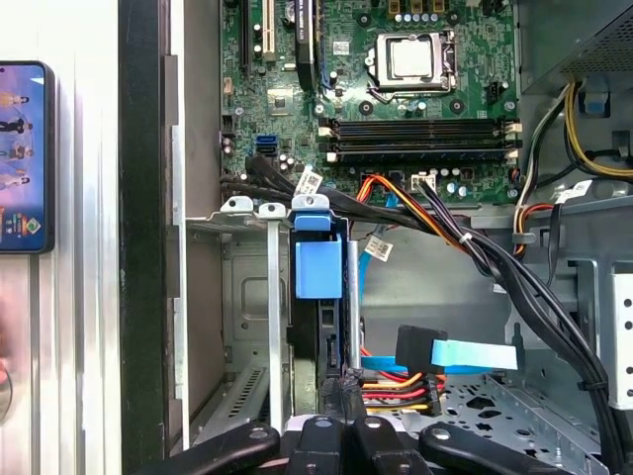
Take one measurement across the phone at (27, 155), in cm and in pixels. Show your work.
Actual span ≈ 16.4 cm
Endpoints: (27, 61), (27, 252)
Apparent span = 252 - 61 = 191 px
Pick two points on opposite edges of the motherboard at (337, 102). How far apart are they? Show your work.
Actual span ≈ 24.3 cm
Endpoints: (223, 102), (516, 102)
Apparent span = 516 - 223 = 293 px
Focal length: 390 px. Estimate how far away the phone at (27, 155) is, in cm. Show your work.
Depth = focal length · actual span / apparent span = 390 · 16.4 / 191 = 33.5 cm
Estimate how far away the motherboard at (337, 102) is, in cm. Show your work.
Depth = focal length · actual span / apparent span = 390 · 24.3 / 293 = 32.3 cm
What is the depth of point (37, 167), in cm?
33.2
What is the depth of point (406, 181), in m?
0.311
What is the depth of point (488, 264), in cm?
25.7
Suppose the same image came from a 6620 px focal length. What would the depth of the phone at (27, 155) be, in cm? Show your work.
Depth = focal length · actual span / apparent span = 6620 · 16.4 / 191 = 568.4 cm
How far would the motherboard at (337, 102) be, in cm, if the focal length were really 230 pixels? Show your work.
Depth = focal length · actual span / apparent span = 230 · 24.3 / 293 = 19.1 cm
